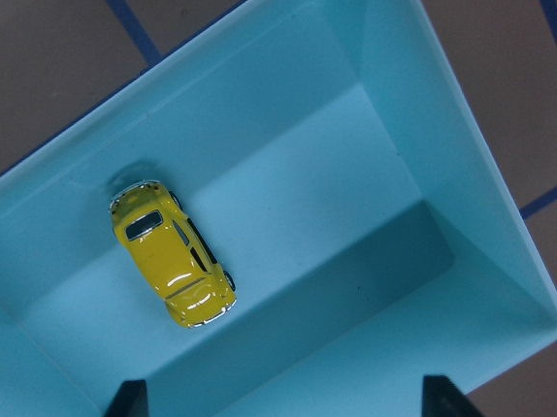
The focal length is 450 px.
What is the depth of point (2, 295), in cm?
31.3
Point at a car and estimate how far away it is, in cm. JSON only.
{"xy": [170, 251], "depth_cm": 27.4}
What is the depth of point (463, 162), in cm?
24.5
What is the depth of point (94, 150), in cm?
28.8
